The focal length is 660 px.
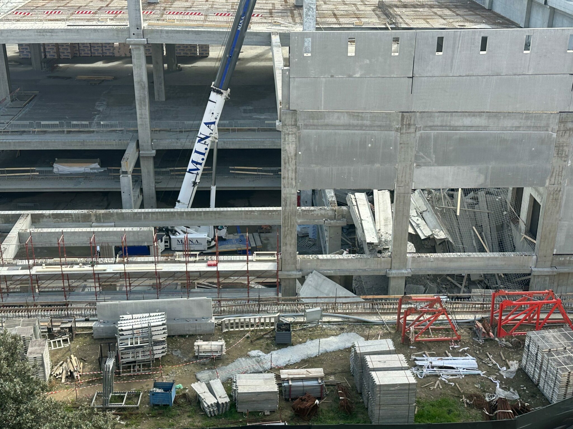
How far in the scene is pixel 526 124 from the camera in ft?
89.7

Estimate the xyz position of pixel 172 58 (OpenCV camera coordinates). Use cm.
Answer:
(-1083, -1490, 6300)

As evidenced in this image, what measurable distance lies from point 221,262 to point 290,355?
713cm

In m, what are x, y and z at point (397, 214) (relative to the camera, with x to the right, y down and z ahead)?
(4.82, 0.01, 28.67)

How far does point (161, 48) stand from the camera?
2087 inches

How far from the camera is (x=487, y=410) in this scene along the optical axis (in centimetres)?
2217

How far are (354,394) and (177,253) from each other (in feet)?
43.3

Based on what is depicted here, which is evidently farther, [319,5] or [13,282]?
[319,5]

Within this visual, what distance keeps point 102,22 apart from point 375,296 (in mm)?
30019

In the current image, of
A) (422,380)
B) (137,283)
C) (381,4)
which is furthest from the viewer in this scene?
(381,4)

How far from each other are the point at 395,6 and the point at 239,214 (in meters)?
26.4

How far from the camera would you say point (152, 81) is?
59.4 metres

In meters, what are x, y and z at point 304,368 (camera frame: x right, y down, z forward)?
(0.65, 5.61, 24.08)

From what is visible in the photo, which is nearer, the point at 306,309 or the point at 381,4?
the point at 306,309

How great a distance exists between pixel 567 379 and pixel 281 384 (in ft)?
31.5

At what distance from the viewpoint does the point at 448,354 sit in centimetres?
2492

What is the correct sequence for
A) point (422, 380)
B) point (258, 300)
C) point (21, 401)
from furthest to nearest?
point (258, 300) > point (422, 380) > point (21, 401)

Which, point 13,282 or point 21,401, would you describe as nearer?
point 21,401

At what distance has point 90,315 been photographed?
27500 mm

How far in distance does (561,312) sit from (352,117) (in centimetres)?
1103

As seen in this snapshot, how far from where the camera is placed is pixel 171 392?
72.9ft

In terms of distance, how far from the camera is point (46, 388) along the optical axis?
20.2 m

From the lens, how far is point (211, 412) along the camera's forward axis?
22.0 meters
